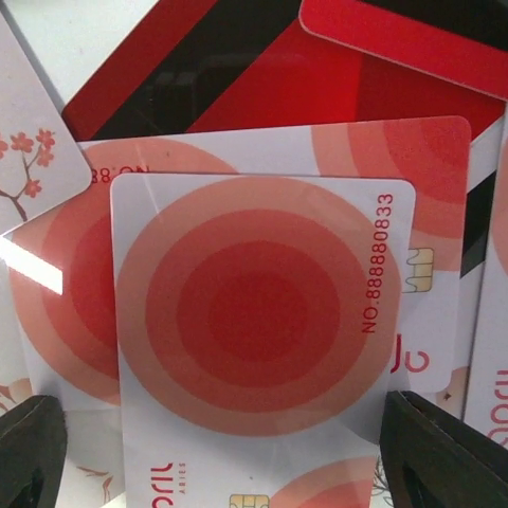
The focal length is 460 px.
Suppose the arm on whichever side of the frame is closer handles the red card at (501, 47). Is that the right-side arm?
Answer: Yes
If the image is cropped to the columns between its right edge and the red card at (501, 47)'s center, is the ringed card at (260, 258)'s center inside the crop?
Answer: No
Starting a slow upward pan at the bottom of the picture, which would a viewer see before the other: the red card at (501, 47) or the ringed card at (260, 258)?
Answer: The ringed card
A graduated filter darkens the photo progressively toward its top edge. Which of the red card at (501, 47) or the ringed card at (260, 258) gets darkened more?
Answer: The red card
